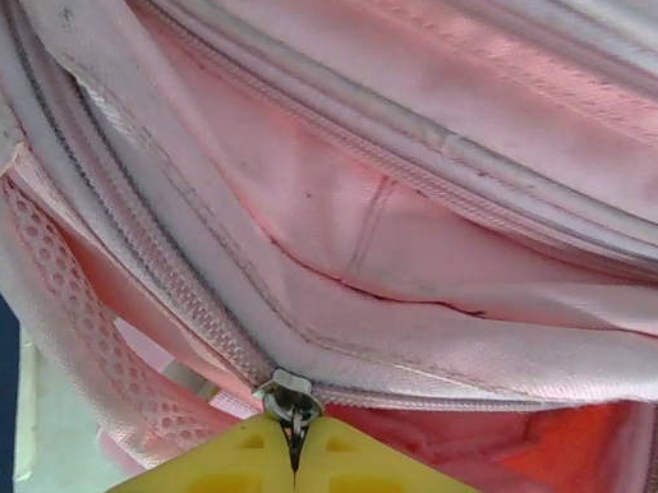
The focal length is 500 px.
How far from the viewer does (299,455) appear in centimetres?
7.5

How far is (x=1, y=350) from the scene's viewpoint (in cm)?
17.8

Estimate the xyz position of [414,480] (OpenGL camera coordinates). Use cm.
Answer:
(1.2, -3.2, -6.9)

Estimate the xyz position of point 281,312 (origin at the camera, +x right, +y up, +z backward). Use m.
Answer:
(-0.008, -0.012, -0.088)

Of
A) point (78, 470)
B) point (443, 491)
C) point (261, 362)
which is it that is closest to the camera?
point (443, 491)

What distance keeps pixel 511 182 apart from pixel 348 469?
6.5 centimetres

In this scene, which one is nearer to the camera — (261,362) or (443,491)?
(443,491)

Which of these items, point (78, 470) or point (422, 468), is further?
point (78, 470)

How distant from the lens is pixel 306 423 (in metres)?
0.085

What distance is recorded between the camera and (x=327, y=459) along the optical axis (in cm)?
7.4

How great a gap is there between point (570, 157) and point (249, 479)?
0.284 ft

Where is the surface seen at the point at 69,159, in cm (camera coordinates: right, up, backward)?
(-4.4, 1.5, -8.3)

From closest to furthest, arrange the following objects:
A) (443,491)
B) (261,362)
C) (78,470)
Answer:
(443,491) → (261,362) → (78,470)

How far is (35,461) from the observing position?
0.200 metres

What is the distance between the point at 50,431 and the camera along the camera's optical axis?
0.204m

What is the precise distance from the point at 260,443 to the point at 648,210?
0.298 ft

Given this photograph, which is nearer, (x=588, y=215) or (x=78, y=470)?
(x=588, y=215)

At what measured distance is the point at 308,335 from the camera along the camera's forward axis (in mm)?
90

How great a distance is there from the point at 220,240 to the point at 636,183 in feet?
0.282

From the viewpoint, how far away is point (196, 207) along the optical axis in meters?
0.086

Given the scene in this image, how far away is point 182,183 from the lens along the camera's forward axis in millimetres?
86

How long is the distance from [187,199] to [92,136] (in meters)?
0.020
